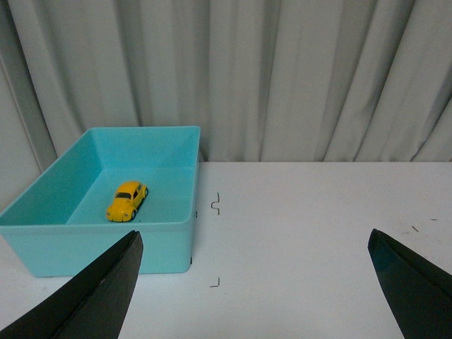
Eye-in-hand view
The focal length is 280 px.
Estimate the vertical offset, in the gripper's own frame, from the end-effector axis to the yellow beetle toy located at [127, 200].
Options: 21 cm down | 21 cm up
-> 21 cm down
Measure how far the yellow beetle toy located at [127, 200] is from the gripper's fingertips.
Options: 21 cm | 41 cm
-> 41 cm
